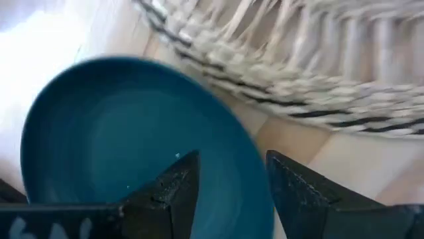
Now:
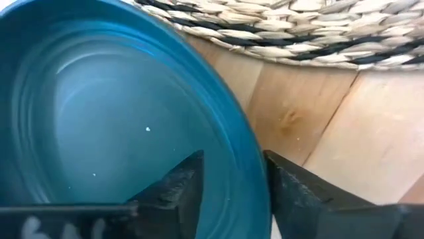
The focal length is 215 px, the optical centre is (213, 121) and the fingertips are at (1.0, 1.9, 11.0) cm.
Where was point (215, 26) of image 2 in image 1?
[236, 85]
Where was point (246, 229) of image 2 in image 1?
[251, 238]
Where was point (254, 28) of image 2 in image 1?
[264, 91]
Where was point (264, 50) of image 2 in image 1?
[270, 106]
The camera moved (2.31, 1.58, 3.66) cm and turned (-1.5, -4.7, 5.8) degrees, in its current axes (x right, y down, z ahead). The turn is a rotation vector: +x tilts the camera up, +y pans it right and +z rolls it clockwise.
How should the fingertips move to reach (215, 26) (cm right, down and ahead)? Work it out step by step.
Match in image 1: (236, 85)
Lens distortion: small
Without the rotation = (236, 85) rotated by (1.5, 4.7, -5.8) degrees = (250, 76)
Shift in y = 76 - 26 = 50 px
Pixels from centre = 76 - 121 = -45 px
Depth = (focal length · move down - pixels from centre · move ahead) / shift = (215 · 1.58 - (-45) · 3.66) / 50 = (339.7 - (-164.7)) / 50 = 504.4 / 50 = 10.1 cm
Right of the camera = (x - centre x) · depth / focal length = (215 - 213) · 10.1 / 215 = 0.1 cm
Down from the camera = (y - centre y) · depth / focal length = (26 - 121) · 10.1 / 215 = -4.5 cm
Offset = (right, down, depth) - fingertips = (0.1, -4.5, 10.1) - (1.0, 1.9, 11.0) = (-0.9, -6.4, -0.9) cm
Between the fingers? no
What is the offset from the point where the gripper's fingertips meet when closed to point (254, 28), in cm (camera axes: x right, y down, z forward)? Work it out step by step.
Match in image 1: (264, 91)
Lens distortion: small
Without the rotation = (264, 91) rotated by (1.5, 4.7, -5.8) degrees = (280, 78)
Shift in y = 78 - 28 = 50 px
Pixels from centre = 78 - 121 = -43 px
Depth = (focal length · move down - pixels from centre · move ahead) / shift = (215 · 1.58 - (-43) · 3.66) / 50 = (339.7 - (-157.38)) / 50 = 497.08 / 50 = 9.9 cm
Right of the camera = (x - centre x) · depth / focal length = (254 - 213) · 9.9 / 215 = 1.9 cm
Down from the camera = (y - centre y) · depth / focal length = (28 - 121) · 9.9 / 215 = -4.3 cm
Offset = (right, down, depth) - fingertips = (1.9, -4.3, 9.9) - (1.0, 1.9, 11.0) = (0.9, -6.2, -1.1) cm
Between the fingers? no
